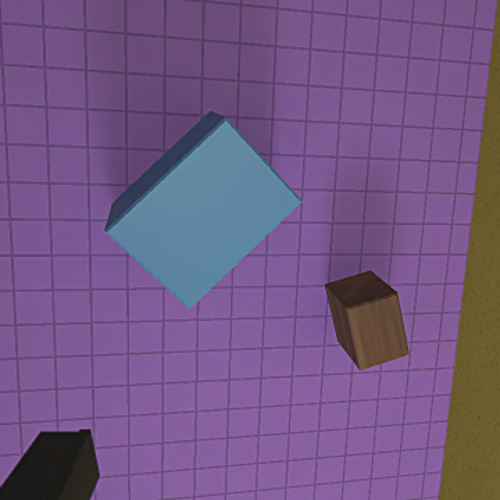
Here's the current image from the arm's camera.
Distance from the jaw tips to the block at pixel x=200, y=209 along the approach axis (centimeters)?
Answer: 16.1cm.
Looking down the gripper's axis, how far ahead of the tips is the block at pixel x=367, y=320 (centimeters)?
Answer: 19.3cm.
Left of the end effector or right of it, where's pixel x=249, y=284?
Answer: Left.
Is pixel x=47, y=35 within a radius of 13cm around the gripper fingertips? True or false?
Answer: False.
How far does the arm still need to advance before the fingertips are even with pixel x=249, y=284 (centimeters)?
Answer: 22.4cm.
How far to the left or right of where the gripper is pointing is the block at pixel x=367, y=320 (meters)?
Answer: 0.024m right.
